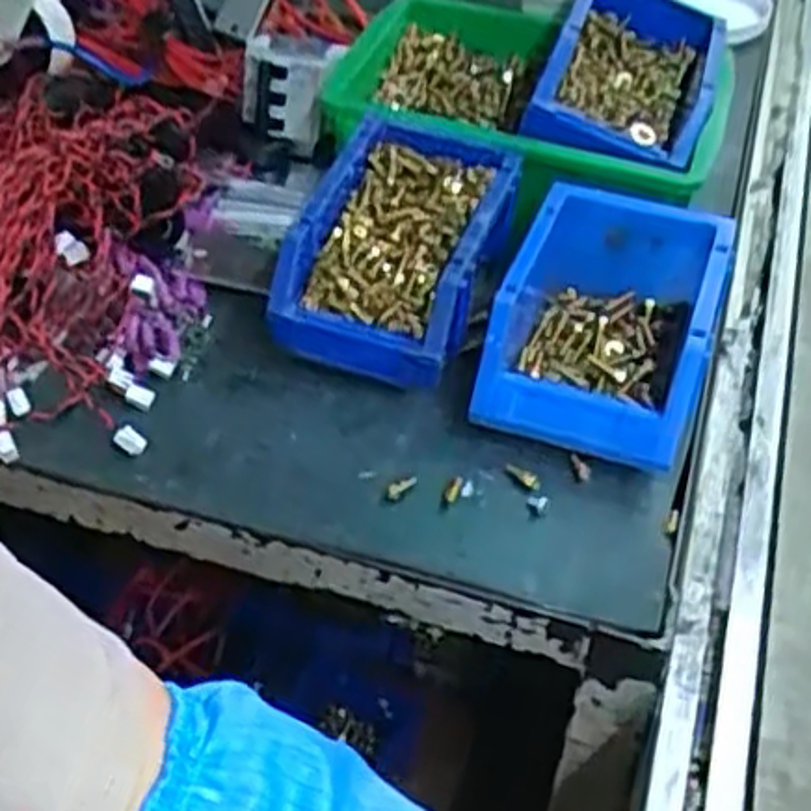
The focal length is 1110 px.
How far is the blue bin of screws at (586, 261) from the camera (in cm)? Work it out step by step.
Edges: (636, 197), (571, 450)
True size ≈ 14.4 cm
Size in pixels = √((636 − 571)² + (450 − 197)²) = 261 px
Depth = focal length × true size / size in pixels = 1110 × 14.4 / 261 = 61.2 cm
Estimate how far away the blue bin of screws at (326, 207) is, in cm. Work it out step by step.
Edges: (433, 130), (344, 372)
True size ≈ 15.2 cm
Size in pixels = √((433 − 344)² + (372 − 130)²) = 258 px
Depth = focal length × true size / size in pixels = 1110 × 15.2 / 258 = 65.4 cm
